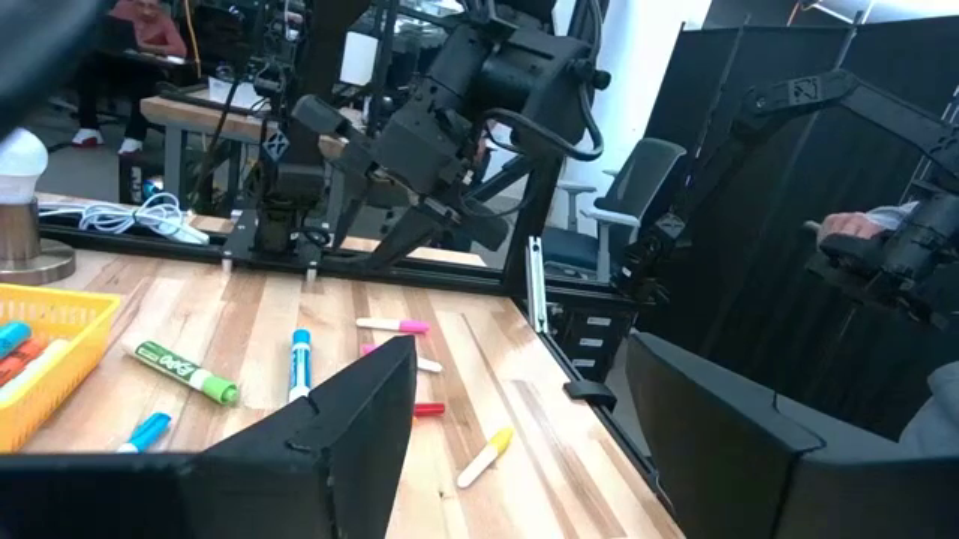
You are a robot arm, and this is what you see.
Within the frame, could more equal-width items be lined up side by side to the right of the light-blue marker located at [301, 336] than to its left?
yes

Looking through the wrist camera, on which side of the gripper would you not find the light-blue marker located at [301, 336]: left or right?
right

